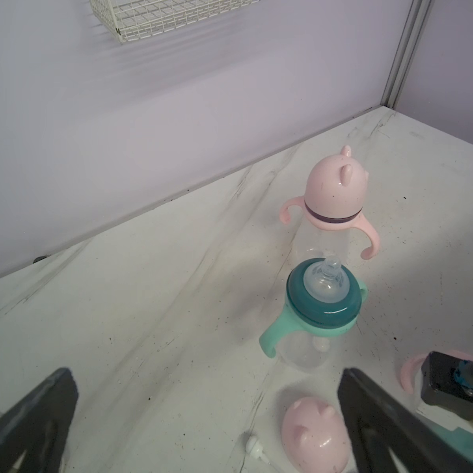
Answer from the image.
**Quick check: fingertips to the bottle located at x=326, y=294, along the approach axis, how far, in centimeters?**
13.0 cm

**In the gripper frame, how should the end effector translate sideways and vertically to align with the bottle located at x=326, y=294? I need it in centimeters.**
right by 10.5 cm and down by 6.8 cm

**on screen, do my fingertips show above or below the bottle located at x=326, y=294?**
below

